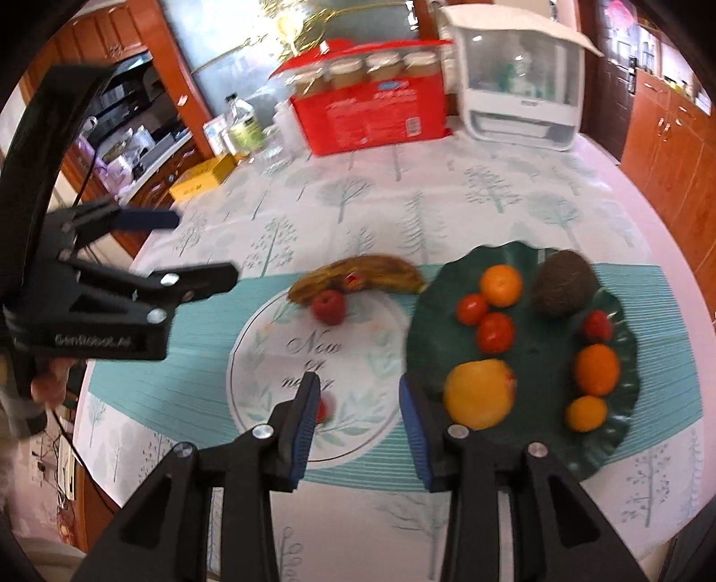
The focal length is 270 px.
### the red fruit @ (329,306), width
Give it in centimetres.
About 3.6 cm, judging by the image.

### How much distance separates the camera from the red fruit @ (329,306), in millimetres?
Roughly 265 mm.

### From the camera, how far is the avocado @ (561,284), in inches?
7.6 in from the camera.

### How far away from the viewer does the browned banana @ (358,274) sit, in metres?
Roughly 0.275 m.

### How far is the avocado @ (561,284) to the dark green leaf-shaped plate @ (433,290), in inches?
Close to 4.9 in.

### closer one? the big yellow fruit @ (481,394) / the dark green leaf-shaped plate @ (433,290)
The closer one is the big yellow fruit.

